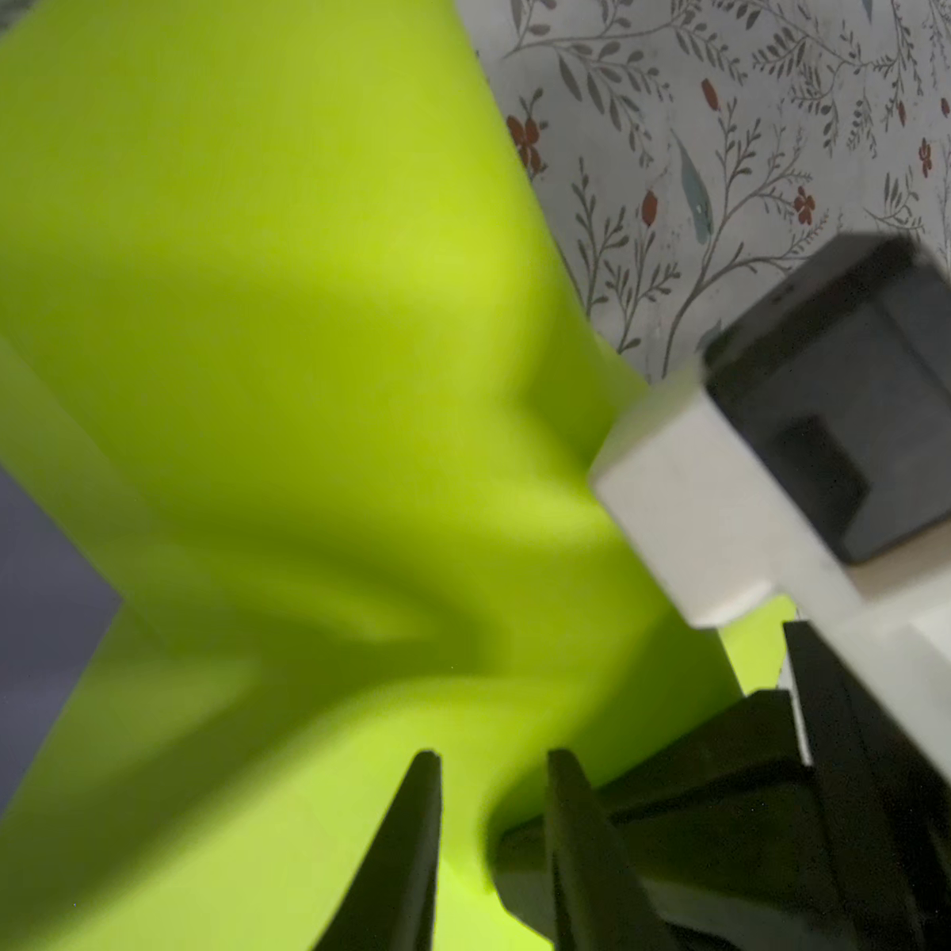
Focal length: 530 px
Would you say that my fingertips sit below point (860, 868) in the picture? no
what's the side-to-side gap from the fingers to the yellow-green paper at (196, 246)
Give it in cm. left 4.4 cm
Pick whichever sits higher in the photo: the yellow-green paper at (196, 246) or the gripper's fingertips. the yellow-green paper at (196, 246)
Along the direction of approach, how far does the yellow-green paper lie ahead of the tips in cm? approximately 2.5 cm
